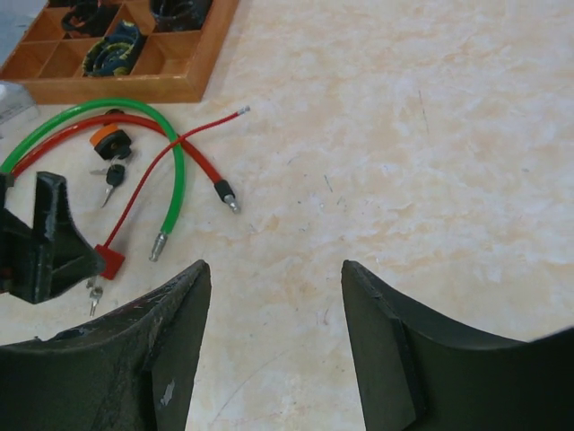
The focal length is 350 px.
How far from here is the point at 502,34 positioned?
1.450ft

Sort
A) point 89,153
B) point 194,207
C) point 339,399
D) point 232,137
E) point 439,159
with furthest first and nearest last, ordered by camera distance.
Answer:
point 89,153
point 232,137
point 194,207
point 439,159
point 339,399

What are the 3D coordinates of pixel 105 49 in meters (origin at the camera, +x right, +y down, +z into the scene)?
(-0.268, -0.249, 0.514)

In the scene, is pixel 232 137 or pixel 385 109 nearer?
pixel 385 109

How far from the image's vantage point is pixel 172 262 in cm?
39.4

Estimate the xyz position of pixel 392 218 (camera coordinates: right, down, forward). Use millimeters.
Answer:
(109, 0, 364)

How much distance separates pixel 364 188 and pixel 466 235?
4.44 inches

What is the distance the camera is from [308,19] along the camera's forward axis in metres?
0.53

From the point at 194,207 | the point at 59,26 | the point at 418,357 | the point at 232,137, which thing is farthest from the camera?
the point at 59,26

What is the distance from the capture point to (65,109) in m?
0.55

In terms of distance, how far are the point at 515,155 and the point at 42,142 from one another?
61.9cm

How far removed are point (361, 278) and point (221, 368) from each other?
264 mm

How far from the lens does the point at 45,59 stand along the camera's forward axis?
587 mm

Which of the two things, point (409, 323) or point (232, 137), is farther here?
point (232, 137)

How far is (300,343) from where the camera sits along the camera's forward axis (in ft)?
1.08

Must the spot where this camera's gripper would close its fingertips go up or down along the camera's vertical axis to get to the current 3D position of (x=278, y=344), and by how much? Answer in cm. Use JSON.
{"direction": "down", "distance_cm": 9.9}

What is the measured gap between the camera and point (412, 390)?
0.07 metres

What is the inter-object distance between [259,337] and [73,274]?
0.18 m

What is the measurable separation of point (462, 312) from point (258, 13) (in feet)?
1.71

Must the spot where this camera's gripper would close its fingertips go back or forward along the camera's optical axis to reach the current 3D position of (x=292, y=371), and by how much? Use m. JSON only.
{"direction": "forward", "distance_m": 0.171}

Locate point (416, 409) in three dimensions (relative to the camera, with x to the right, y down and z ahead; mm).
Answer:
(26, 39, 70)

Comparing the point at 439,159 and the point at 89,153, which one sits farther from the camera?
the point at 89,153

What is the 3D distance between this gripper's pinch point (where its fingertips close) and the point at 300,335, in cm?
20.5

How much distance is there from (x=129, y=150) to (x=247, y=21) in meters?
0.28

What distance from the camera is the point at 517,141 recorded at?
37.4 centimetres

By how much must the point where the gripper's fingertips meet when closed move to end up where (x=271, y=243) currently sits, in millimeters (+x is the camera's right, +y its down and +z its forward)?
(-13, 7, 230)

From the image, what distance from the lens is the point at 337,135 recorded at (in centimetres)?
42.4
